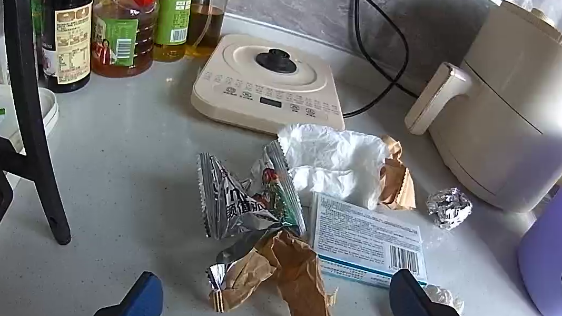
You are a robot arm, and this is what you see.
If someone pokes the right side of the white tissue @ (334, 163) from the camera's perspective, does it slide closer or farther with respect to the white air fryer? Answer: farther
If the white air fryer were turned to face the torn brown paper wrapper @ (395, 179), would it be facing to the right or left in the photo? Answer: left
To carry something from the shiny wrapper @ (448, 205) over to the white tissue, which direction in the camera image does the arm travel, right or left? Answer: left
